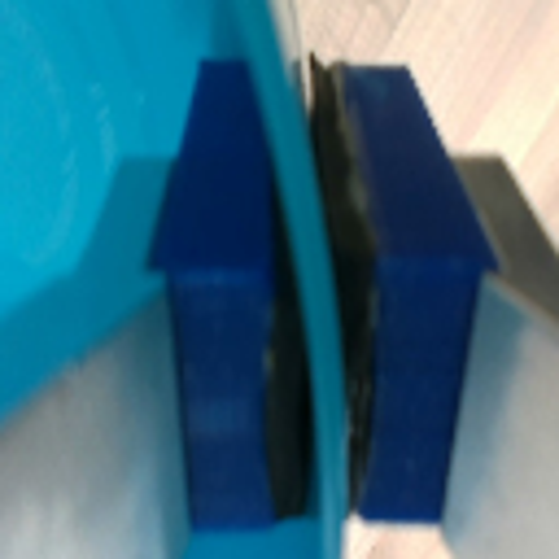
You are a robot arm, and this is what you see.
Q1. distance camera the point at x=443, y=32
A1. 31.3 cm

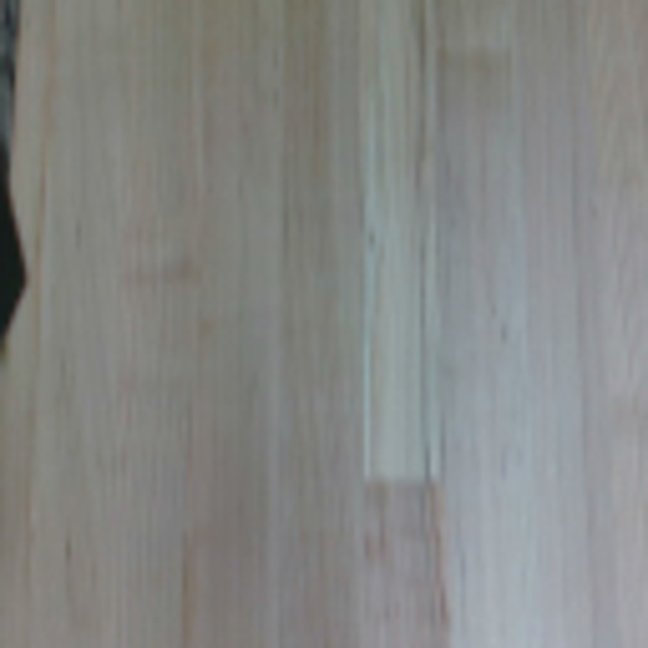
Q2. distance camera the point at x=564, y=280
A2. 25.4 cm

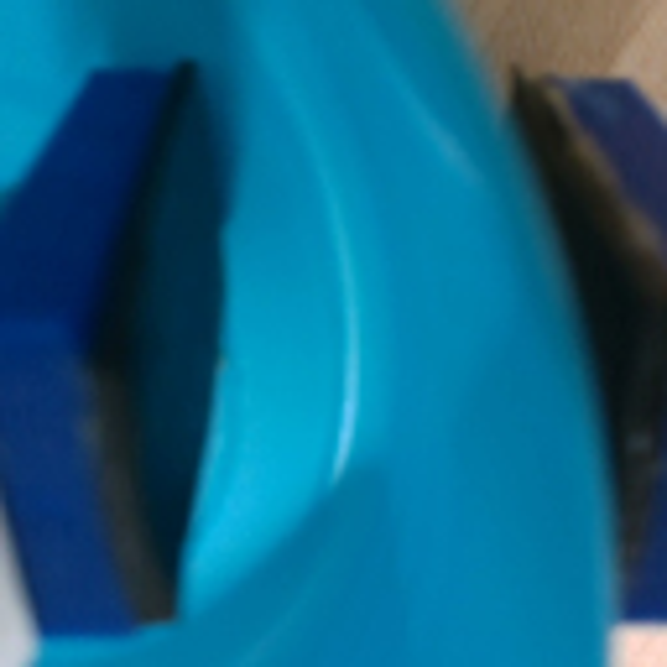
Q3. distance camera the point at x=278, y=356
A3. 9.3 cm

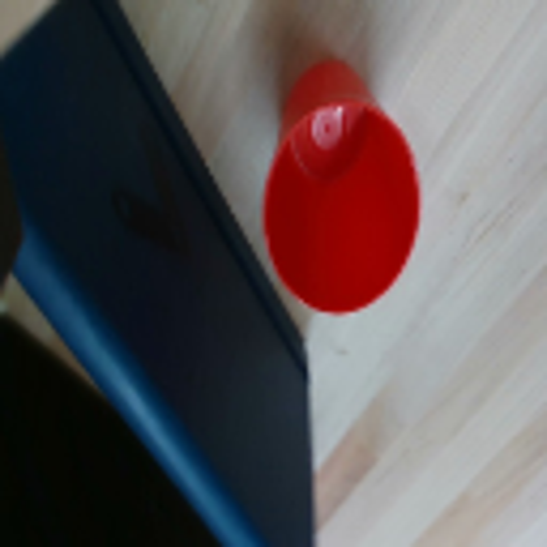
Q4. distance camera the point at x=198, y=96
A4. 30.2 cm

